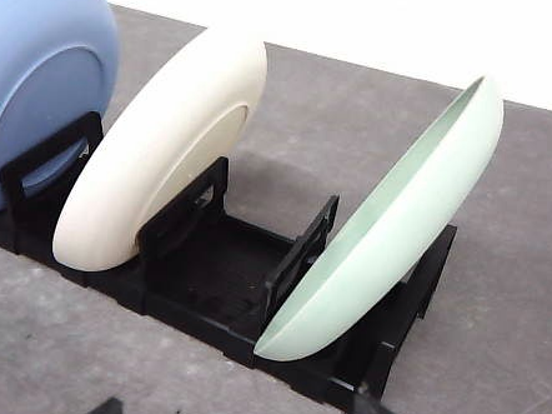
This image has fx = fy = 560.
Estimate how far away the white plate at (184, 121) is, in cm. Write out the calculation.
Actual span ≈ 17.7 cm
Edge pixels: (58, 261), (257, 40)
Span in pixels = √((257 − 58)² + (261 − 40)²) = 297 px
Depth = focal length × actual span ÷ span in pixels = 560 × 17.7 ÷ 297 = 33.4 cm
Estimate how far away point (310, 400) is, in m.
0.361
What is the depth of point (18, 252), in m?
0.450
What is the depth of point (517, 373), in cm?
37.8
